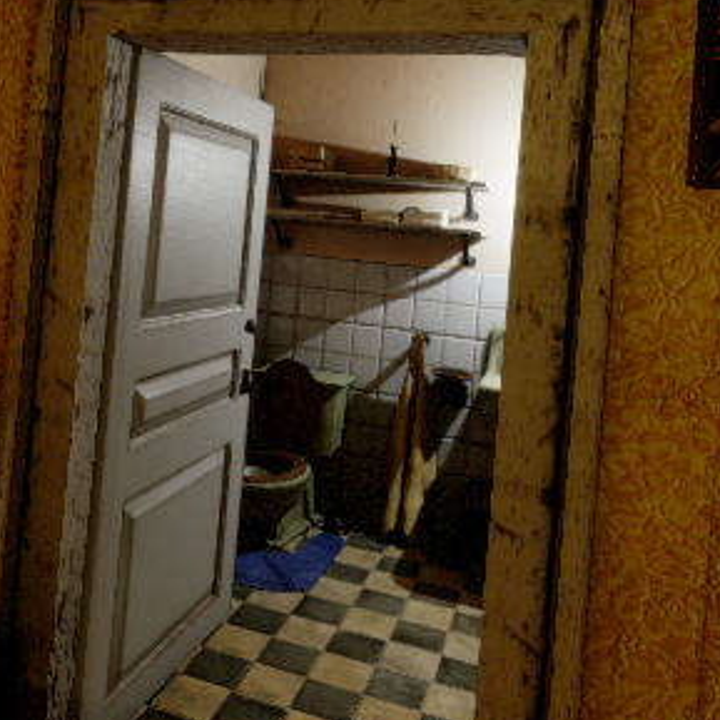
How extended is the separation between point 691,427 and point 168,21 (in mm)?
1562

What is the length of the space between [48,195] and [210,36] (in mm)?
637

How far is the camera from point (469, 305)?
453cm

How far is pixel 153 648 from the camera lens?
113 inches

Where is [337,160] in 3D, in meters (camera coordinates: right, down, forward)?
(-0.14, -1.19, 4.59)

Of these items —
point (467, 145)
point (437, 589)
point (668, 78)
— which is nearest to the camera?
point (668, 78)

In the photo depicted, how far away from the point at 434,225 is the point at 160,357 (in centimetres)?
210

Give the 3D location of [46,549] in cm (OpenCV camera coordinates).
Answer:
(-87, 50, 224)

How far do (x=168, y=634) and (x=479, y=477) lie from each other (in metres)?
2.16

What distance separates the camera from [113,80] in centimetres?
205

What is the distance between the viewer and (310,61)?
4542 mm

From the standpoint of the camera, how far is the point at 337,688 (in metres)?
3.17

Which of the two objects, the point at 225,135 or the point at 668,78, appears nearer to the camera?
the point at 668,78

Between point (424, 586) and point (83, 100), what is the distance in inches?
114

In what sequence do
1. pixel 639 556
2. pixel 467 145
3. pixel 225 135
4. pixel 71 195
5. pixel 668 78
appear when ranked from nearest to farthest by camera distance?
pixel 668 78 < pixel 639 556 < pixel 71 195 < pixel 225 135 < pixel 467 145

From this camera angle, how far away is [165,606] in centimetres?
288

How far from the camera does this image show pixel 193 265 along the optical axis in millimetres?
2664

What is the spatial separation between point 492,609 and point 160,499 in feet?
3.99

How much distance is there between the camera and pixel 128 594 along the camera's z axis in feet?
8.51

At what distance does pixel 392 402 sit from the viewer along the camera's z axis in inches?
186

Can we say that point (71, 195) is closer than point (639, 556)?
No

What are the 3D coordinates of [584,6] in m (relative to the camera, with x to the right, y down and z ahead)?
(0.49, -0.79, 1.71)

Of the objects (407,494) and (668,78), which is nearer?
(668,78)
